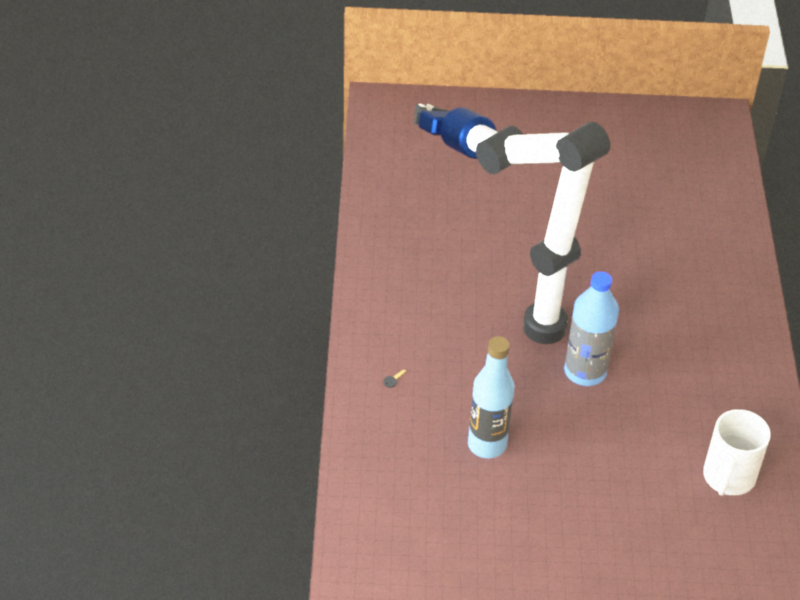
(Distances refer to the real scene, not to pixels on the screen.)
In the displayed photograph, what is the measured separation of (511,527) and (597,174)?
0.80 meters

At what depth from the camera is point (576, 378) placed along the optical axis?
8.554ft

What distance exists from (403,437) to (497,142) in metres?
0.48

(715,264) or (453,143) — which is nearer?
(453,143)

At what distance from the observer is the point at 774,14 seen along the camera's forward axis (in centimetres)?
372.5

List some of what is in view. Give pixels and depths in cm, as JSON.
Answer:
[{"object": "mug", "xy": [736, 452], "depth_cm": 240.1}]

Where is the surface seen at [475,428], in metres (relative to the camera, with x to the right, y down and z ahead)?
(0.114, 0.194, 2.471)

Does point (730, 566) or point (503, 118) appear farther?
point (503, 118)

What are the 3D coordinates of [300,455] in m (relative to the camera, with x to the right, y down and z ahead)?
(-0.200, 0.312, 3.281)

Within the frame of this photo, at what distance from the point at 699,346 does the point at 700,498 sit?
0.31 m

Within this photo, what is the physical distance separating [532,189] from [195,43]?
5.002ft

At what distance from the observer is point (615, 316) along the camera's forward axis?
2514 millimetres

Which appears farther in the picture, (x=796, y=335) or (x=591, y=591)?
(x=796, y=335)

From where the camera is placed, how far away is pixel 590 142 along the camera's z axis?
234.8 centimetres

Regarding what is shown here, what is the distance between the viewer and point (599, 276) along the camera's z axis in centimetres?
248.4

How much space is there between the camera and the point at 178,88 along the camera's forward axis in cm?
404.0

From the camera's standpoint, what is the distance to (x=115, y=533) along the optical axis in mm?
3139

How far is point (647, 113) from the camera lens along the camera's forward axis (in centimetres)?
307.2
